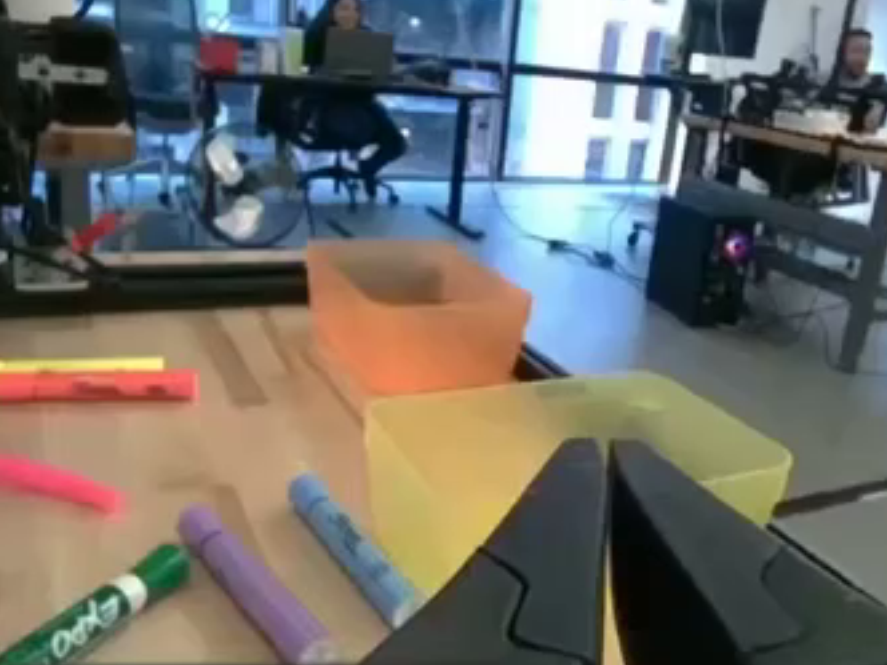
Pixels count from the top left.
Assuming the lens faces south, is the green-and-white marker at 94,618 west or east of the purple marker at 271,607?
East.
Panning a tight window horizontally from the green-and-white marker at 94,618 toward the purple marker at 271,607: is that a pan to the right or left?
Right.
